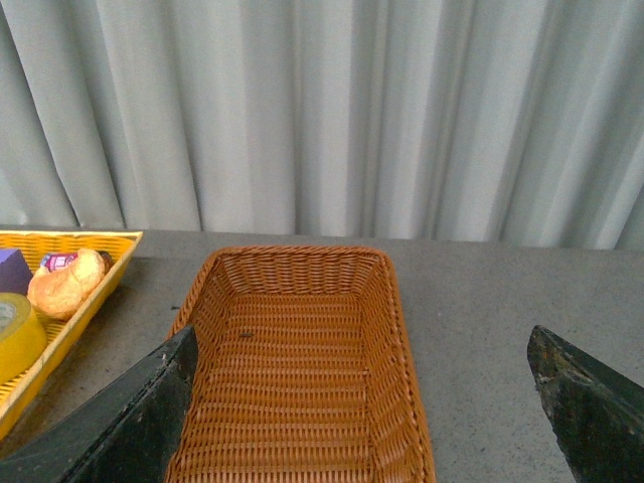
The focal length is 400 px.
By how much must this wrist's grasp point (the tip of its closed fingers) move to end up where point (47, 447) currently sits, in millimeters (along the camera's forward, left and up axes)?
(-40, 49, -8)

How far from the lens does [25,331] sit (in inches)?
17.44

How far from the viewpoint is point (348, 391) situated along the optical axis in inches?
16.34

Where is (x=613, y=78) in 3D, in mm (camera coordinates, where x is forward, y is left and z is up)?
(562, -412, 237)

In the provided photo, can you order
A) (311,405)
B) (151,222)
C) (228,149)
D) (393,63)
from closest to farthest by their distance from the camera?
(311,405), (393,63), (228,149), (151,222)

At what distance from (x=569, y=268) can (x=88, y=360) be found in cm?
70.5

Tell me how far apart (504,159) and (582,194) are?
0.549 ft

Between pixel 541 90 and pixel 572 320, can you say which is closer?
pixel 572 320

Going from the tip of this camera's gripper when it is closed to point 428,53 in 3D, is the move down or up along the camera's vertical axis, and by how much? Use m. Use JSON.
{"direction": "up", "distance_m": 0.297}

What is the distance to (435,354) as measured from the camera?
475mm

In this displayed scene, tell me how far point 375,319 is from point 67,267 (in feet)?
1.310

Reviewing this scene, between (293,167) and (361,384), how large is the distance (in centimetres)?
39.4

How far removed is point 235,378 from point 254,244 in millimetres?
315

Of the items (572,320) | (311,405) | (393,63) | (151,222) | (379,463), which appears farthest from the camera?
(151,222)

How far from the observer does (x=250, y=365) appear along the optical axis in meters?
0.444

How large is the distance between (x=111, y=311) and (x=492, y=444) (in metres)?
0.489

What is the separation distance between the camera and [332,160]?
0.664 metres

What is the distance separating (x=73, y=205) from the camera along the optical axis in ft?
2.327

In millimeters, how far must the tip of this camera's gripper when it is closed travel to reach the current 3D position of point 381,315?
368

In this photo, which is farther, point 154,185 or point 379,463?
point 154,185

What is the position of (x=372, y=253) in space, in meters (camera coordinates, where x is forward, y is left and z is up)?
(0.535, -0.067, -0.009)

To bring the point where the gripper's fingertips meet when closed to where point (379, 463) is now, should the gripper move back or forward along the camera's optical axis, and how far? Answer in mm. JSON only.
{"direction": "forward", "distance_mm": 242}

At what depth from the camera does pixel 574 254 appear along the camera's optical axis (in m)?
0.682

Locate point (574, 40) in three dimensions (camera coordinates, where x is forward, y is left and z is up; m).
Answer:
(0.571, -0.362, 0.296)

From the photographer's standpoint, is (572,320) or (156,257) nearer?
(572,320)

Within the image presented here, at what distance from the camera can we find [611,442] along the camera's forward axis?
7.5 cm

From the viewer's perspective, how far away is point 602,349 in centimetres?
48.6
